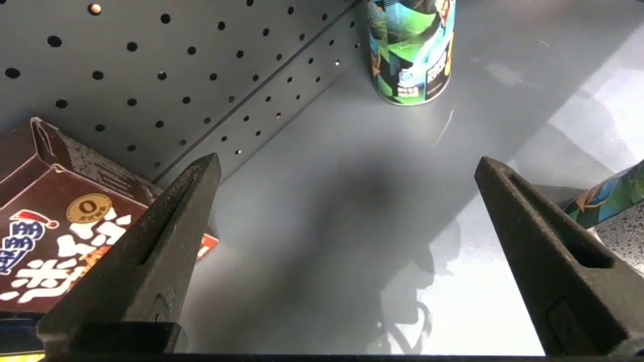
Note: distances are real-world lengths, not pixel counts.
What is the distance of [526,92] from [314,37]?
17.6cm

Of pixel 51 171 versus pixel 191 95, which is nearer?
pixel 51 171

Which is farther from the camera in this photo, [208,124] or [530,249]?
[208,124]

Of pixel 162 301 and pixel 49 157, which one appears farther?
pixel 49 157

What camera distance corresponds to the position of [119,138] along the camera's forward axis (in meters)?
0.214

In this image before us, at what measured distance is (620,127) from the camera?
0.232 metres

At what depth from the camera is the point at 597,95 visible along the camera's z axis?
0.808 ft

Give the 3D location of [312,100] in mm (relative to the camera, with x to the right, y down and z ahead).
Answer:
(-7, -81, 308)

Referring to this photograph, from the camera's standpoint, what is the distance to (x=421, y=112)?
27.3 centimetres

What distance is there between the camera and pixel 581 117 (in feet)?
0.792

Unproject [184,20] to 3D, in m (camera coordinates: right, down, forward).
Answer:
(-0.081, -0.099, 0.195)

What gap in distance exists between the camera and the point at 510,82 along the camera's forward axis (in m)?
0.265

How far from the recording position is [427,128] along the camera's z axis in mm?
266

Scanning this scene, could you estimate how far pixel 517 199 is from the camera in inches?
3.86

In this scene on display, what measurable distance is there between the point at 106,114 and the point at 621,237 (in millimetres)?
300

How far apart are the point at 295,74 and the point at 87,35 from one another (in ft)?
0.489
